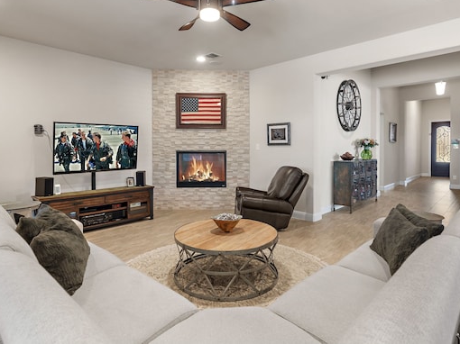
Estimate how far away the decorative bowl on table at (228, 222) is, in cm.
256.6
